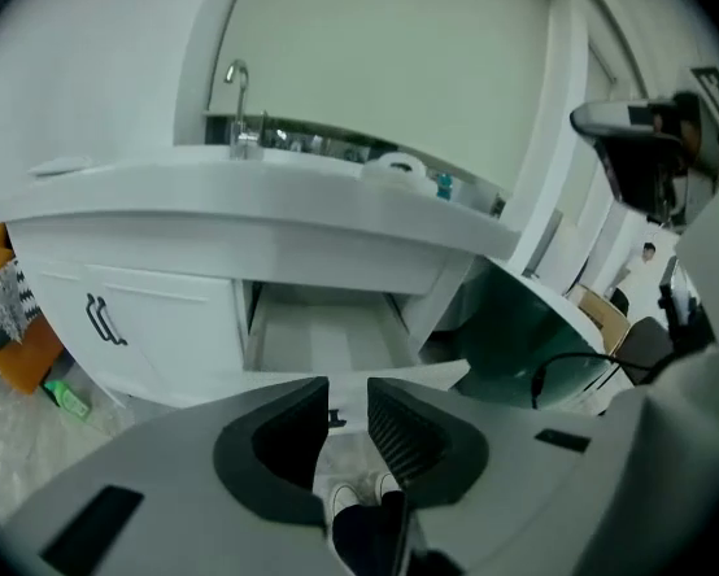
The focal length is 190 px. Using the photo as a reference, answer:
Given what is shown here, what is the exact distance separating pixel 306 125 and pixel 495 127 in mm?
859

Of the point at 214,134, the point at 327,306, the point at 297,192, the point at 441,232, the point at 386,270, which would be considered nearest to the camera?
the point at 297,192

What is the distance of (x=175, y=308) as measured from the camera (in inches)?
8.54

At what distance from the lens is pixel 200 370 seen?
0.983ft

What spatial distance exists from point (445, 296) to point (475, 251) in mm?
108

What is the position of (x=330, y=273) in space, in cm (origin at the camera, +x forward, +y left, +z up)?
(24.2, 3.6, 1.9)

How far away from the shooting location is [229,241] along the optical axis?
0.623 feet

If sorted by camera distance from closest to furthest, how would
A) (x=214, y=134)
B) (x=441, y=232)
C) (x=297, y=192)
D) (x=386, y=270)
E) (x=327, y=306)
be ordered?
1. (x=297, y=192)
2. (x=441, y=232)
3. (x=386, y=270)
4. (x=327, y=306)
5. (x=214, y=134)

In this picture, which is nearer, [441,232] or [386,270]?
[441,232]

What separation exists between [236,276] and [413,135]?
2.742 feet

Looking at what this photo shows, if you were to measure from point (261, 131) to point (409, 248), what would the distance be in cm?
49.7

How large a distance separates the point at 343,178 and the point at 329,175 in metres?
0.012

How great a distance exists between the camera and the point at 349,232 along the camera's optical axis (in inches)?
8.47

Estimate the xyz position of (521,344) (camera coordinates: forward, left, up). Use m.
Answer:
(0.440, -0.438, -0.154)

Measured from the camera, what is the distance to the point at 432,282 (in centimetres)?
28.5

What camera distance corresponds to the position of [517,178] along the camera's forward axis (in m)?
0.835

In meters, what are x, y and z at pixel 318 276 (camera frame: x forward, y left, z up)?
(0.241, 0.051, 0.014)

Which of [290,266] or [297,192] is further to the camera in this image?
[290,266]

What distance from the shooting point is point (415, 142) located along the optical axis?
0.675m

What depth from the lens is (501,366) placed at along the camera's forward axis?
1.662 feet

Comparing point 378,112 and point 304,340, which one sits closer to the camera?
point 304,340

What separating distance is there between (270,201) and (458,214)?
0.181 meters

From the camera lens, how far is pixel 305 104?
1.719ft
